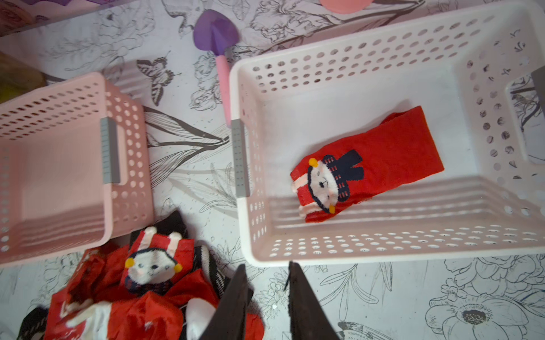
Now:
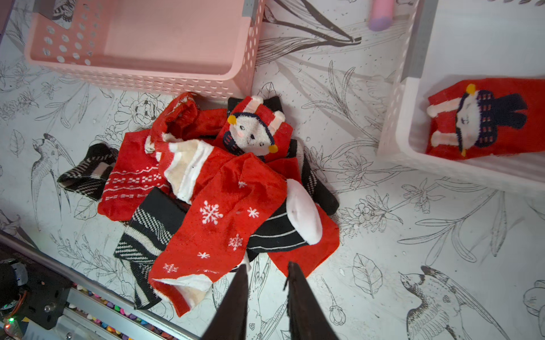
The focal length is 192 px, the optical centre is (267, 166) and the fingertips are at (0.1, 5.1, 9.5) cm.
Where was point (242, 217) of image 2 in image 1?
out of view
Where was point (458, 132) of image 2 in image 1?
[316, 200]
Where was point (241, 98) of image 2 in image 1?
[141, 230]
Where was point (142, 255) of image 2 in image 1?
out of view
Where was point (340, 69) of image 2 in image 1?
[220, 168]
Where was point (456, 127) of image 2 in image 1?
[313, 197]
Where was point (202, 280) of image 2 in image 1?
out of view
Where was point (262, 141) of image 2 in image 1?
[167, 264]
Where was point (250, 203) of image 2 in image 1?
out of view
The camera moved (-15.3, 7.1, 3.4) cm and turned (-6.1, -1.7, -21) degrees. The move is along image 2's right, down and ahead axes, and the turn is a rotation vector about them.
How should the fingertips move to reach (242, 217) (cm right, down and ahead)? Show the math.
Same point in image 1: out of view, so can't triangulate
Depth by eye ≈ 19.1 cm
Right of the camera ≈ -2.5 cm
Down from the camera ≈ 4.7 cm
Offset = (right, down, depth) − fingertips = (-2.5, 4.7, 19.1) − (0.1, 5.1, 9.5) = (-2.6, -0.4, 9.6) cm
Between the fingers? no
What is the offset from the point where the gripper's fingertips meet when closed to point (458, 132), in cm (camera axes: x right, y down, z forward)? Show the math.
Same point in image 1: (316, 200)
Lens distortion: small
Without the rotation = (316, 200) rotated by (6.1, 1.7, 21) degrees = (309, 196)
Parallax in x = 309 − 458 = -149 px
Pixels from centre = 309 − 267 = 42 px
Depth = (focal length × move right − pixels from centre × move ahead) ÷ parallax = (192 × (-15.3) − 42 × 3.4) ÷ (-149) = (-2937.6 − 142.8) ÷ (-149) = -3080.4 ÷ (-149) = 20.7 cm
Right of the camera ≈ 20.8 cm
Down from the camera ≈ -3.4 cm
Offset = (right, down, depth) − fingertips = (20.8, -3.4, 20.7) − (0.1, 5.1, 9.5) = (20.7, -8.5, 11.2) cm
Between the fingers? no
